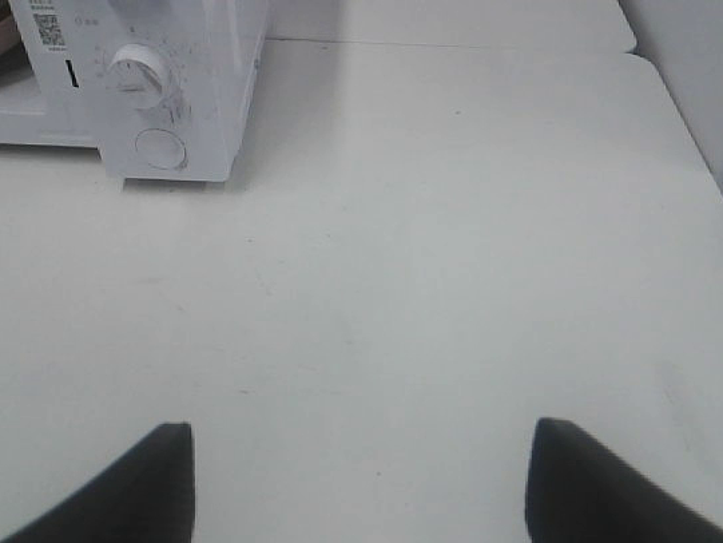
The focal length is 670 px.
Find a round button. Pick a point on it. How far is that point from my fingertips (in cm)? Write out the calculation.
Where the fingertips would meet: at (362, 468), depth ≈ 12.0 cm
Round button: at (162, 147), depth ≈ 49.0 cm
Forward = object depth − fingertip depth = 49.0 − 12.0 = 37.0 cm
Right of the fingertips ≈ -14.6 cm
Down from the fingertips ≈ -13.9 cm
Straight-line distance = √(forward² + right² + down²) = √(37.0² + (-14.6)² + (-13.9)²) = 42.1 cm
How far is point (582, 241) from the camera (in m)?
0.512
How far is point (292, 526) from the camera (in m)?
0.360
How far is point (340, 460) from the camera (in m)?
0.386
